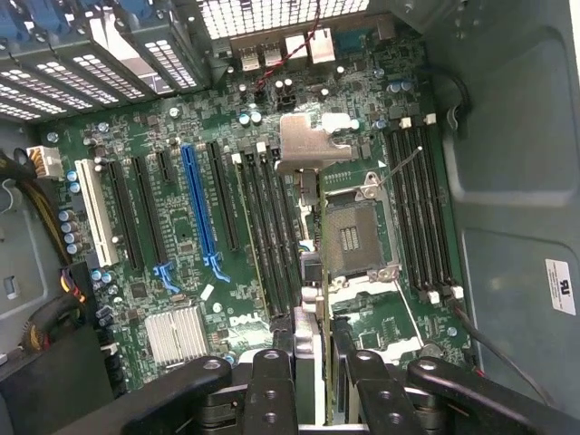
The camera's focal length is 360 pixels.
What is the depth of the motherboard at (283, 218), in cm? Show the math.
Physical size: about 31.7 cm
Edges: (72, 256), (447, 190)
Apparent size = sqrt((447 - 72)^2 + (256 - 190)^2) = 381 px
Depth = focal length * physical size / apparent size = 360 * 31.7 / 381 = 30.0 cm
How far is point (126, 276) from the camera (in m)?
0.296
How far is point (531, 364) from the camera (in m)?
0.237
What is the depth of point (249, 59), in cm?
27.2
